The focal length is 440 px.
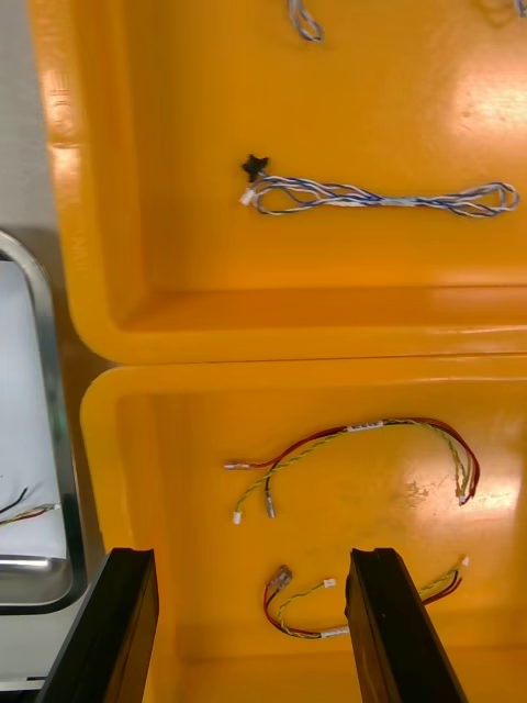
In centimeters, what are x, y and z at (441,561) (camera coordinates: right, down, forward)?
(14.4, 16.1, 32.8)

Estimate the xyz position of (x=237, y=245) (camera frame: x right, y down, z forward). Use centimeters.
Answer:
(-0.9, -5.9, 24.4)

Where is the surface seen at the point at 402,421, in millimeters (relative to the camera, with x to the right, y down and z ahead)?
(97, 46, 284)

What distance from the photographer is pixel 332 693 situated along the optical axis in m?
0.333

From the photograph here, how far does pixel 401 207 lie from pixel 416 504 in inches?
8.10

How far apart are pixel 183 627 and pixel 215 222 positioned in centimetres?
30.9

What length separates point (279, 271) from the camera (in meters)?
0.250

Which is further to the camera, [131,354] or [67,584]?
[67,584]

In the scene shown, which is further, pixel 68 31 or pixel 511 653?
pixel 511 653

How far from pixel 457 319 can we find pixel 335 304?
0.060 m

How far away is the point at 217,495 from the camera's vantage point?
0.300 m

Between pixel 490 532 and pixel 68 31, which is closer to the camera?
pixel 68 31

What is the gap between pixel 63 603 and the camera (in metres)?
0.290

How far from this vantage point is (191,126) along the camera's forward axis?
0.224 m

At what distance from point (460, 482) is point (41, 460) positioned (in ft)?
0.945

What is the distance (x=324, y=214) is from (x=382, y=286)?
0.054 meters

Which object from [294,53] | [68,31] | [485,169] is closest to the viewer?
[68,31]

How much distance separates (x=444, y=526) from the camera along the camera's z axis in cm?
31.7

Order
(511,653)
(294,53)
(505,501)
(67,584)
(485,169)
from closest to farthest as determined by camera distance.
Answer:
(294,53)
(485,169)
(67,584)
(505,501)
(511,653)

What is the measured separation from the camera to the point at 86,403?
7.93 inches

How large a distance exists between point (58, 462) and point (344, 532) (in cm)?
20.2

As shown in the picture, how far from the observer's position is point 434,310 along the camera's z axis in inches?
8.66

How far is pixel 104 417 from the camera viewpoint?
204mm
